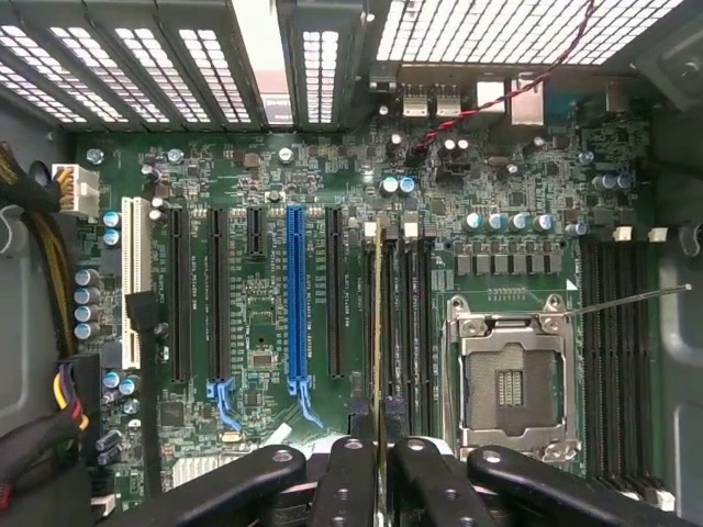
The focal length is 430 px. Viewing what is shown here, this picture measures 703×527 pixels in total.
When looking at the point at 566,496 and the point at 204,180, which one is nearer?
the point at 566,496

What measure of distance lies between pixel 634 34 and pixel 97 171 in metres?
0.265

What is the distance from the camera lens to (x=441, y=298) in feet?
0.781

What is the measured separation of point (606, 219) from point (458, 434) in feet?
0.479

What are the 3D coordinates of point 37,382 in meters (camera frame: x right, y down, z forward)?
(-0.149, 0.054, 0.203)

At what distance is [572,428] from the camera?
0.239 m

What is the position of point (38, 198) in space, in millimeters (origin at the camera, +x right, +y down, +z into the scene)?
(-126, -29, 173)

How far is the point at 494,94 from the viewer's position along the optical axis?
0.706 feet

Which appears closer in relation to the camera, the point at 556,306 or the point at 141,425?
the point at 141,425

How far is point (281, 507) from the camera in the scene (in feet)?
0.299

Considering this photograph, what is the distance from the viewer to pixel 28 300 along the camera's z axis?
19.8 cm

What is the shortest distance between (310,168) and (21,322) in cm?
15.6

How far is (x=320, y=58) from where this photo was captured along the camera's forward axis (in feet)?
0.522

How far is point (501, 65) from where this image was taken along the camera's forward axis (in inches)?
8.12

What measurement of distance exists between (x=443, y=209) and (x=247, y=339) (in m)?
0.128

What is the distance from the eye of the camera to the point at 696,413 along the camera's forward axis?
0.746 ft

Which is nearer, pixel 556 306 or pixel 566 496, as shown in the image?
pixel 566 496
